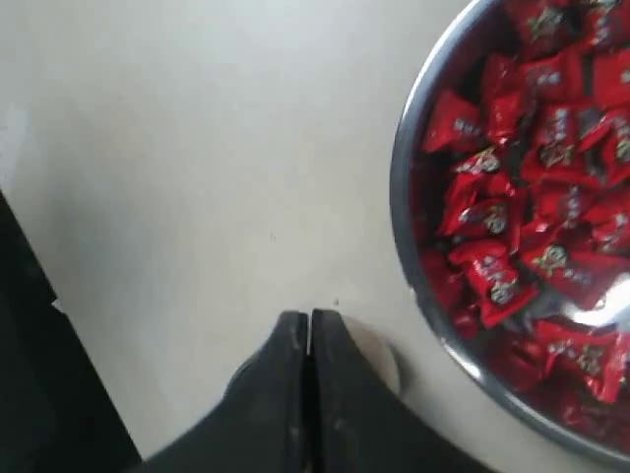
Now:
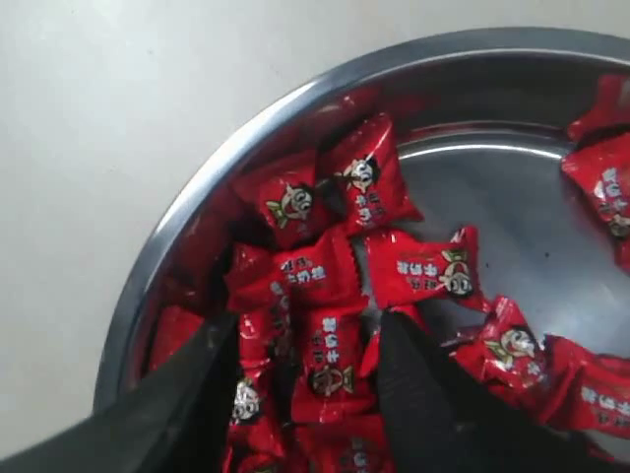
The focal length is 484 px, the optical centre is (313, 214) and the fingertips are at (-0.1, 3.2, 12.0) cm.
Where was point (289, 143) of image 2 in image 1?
out of view
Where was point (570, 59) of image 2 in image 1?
out of view
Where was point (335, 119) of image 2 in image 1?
out of view
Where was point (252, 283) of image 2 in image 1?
[501, 82]
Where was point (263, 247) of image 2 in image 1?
[511, 58]
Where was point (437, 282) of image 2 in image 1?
out of view
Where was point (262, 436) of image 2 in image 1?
[499, 183]
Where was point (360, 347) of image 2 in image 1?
[581, 133]
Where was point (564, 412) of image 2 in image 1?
out of view
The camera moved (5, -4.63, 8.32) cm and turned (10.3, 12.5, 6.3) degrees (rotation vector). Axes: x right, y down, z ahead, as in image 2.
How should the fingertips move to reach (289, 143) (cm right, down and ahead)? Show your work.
In image 1: out of view, so can't triangulate
Estimated depth ≈ 14.9 cm
Right of the camera = (x − centre x) × depth / focal length = (289 − 313) × 14.9 / 484 = -0.7 cm
Down from the camera = (y − centre y) × depth / focal length = (143 − 214) × 14.9 / 484 = -2.2 cm
From the fingertips = (right, down, depth) − fingertips = (-0.7, -2.2, 14.9) − (-0.1, 3.2, 12.0) = (-0.6, -5.4, 2.9) cm
Is that point where the fingertips would close? no
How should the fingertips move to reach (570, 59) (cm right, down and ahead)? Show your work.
In image 1: out of view, so can't triangulate
Estimated depth ≈ 13.7 cm
Right of the camera = (x − centre x) × depth / focal length = (570 − 313) × 13.7 / 484 = 7.3 cm
Down from the camera = (y − centre y) × depth / focal length = (59 − 214) × 13.7 / 484 = -4.4 cm
From the fingertips = (right, down, depth) − fingertips = (7.3, -4.4, 13.7) − (-0.1, 3.2, 12.0) = (7.4, -7.6, 1.7) cm
Is that point where the fingertips would close? no
